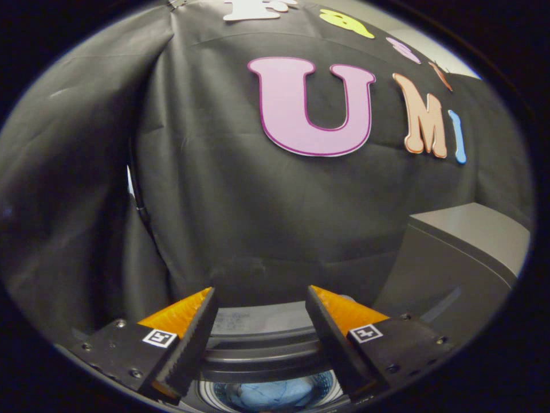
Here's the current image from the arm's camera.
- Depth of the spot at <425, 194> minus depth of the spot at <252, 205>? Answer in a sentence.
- Behind the spot at <252, 205>, at a greater camera distance, sits the spot at <425, 194>, by 7.3 cm.
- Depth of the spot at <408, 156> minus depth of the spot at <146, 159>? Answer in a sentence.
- Behind the spot at <146, 159>, at a greater camera distance, sits the spot at <408, 156>, by 11.8 cm.
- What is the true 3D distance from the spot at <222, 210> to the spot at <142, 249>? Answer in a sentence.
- Measured in 3D, the distance from the spot at <222, 210> to the spot at <142, 249> is 19.9 cm.
